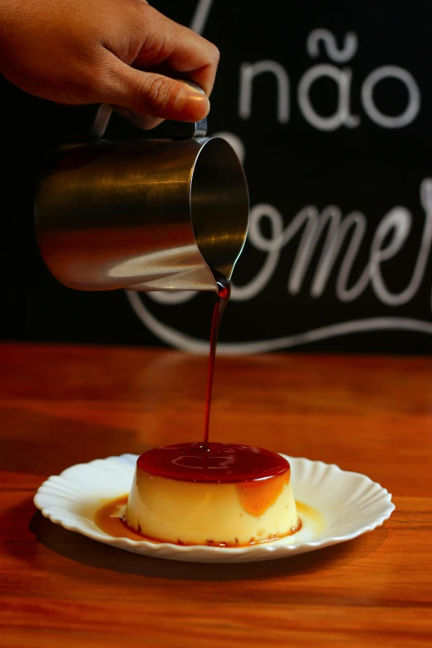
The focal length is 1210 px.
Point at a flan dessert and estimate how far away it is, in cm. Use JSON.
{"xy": [212, 496], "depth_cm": 60.9}
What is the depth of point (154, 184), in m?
0.640
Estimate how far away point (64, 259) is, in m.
0.675
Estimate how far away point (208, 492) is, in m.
0.609
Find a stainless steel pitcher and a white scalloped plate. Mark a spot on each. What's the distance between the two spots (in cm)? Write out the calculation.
Stainless steel pitcher: pixel (143, 212), depth ≈ 64.2 cm
White scalloped plate: pixel (309, 489), depth ≈ 68.2 cm
Difference across the image ≈ 17.8 cm
Depth difference = 68.2 − 64.2 = 4.0 cm
Total distance = √(difference across the image² + depth difference²) = √(17.8² + 4.0²) = 18.2 cm
